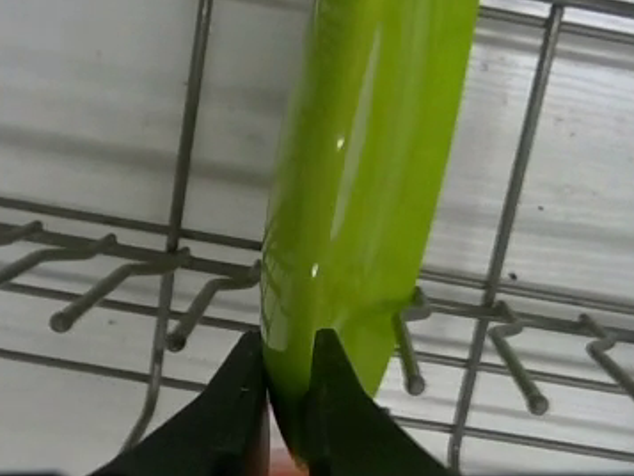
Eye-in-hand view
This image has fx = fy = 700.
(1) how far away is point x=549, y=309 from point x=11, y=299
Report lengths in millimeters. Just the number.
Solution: 211
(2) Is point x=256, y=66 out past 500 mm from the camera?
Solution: No.
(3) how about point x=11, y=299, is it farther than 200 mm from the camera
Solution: Yes.
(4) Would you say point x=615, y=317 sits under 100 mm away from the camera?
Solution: No.
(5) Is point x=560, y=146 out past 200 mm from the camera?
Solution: Yes.
